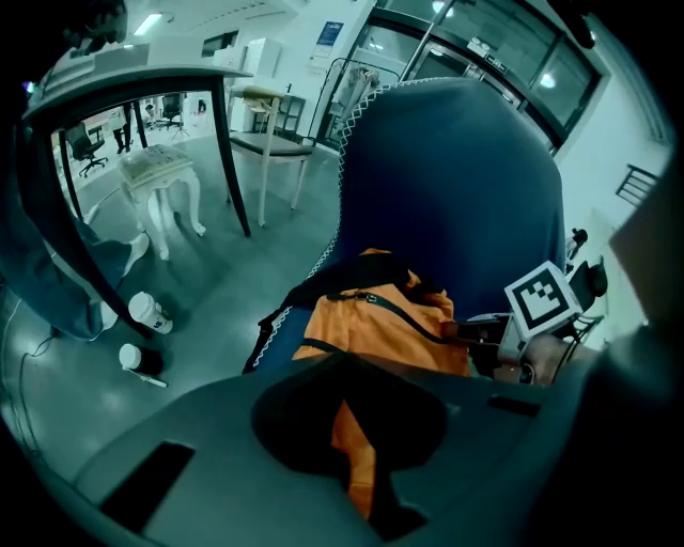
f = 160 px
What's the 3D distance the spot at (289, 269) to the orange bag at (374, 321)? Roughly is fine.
Around 68 centimeters
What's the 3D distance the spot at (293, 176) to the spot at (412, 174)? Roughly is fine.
Around 159 centimeters
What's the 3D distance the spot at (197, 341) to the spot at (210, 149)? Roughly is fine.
Around 218 centimeters
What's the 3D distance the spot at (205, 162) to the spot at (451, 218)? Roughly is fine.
Around 200 centimeters
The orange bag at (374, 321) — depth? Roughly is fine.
Around 19 centimeters
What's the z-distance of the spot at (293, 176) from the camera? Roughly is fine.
Around 141 centimeters
